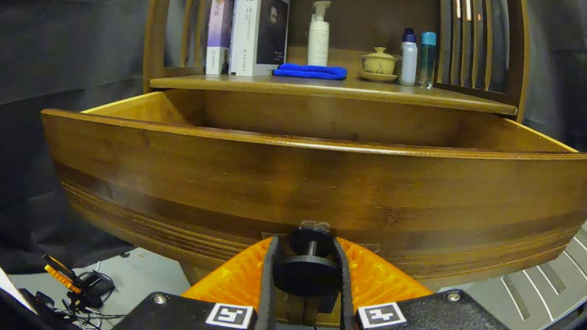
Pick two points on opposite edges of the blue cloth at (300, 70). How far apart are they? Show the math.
True span ≈ 13.8 cm
Edge pixels: (276, 69), (345, 74)
Apparent span = √((345 − 276)² + (74 − 69)²) = 69 px
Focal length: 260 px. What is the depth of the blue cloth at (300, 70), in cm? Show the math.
Distance from the camera = focal length × true span / apparent span = 260 × 13.8 / 69 = 52.0 cm
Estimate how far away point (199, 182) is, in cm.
15.0
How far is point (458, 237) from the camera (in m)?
0.143
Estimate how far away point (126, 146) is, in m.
0.152
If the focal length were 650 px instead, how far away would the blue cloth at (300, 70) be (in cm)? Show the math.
Distance from the camera = focal length × true span / apparent span = 650 × 13.8 / 69 = 130.0 cm
